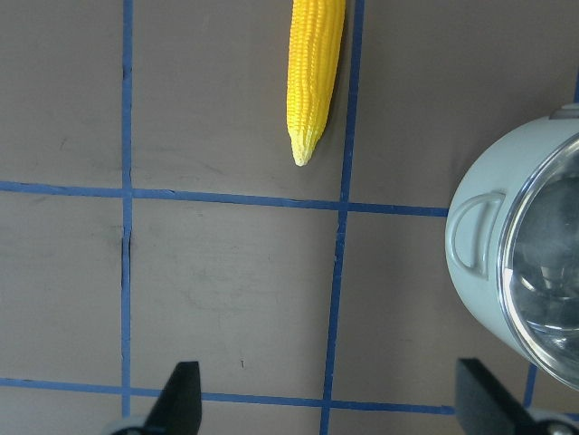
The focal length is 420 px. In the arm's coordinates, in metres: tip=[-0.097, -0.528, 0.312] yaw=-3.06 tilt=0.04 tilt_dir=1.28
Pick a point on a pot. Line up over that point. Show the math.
Pot: at (511, 237)
Going straight down, the gripper lands at: (306, 231)
Gap right in the picture: about 0.160 m
Gap up in the picture: about 0.017 m
Picture right, in the arm's axes = (cos(yaw), sin(yaw)) = (cos(-3.06), sin(-3.06)) = (-0.997, -0.082)
Picture up, in the arm's axes = (-sin(yaw), cos(yaw)) = (0.082, -0.997)
Move = gap right * picture right + gap up * picture up = 0.160 * (-0.997, -0.082) + 0.017 * (0.082, -0.997) = (-0.158, -0.030) m
Goal = tip + move = (-0.097, -0.528) + (-0.158, -0.030) = (-0.255, -0.558) m
Distance to move = sqrt((-0.158)^2 + (-0.030)^2) = 0.161 m
Lined up before moving (within 0.02 m)? 0.161 >= 0.02, so no
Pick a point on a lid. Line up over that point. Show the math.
Lid: at (539, 242)
Going straight down, the gripper lands at: (306, 231)
Gap right in the picture: about 0.234 m
Gap up in the picture: about -0.004 m
Picture right, in the arm's axes = (cos(yaw), sin(yaw)) = (cos(-3.06), sin(-3.06)) = (-0.997, -0.082)
Picture up, in the arm's axes = (-sin(yaw), cos(yaw)) = (0.082, -0.997)
Move = gap right * picture right + gap up * picture up = 0.234 * (-0.997, -0.082) + (-0.004) * (0.082, -0.997) = (-0.234, -0.015) m
Goal = tip + move = (-0.097, -0.528) + (-0.234, -0.015) = (-0.331, -0.543) m
Distance to move = sqrt((-0.234)^2 + (-0.015)^2) = 0.234 m
Lined up before moving (within 0.02 m)? 0.234 >= 0.02, so no
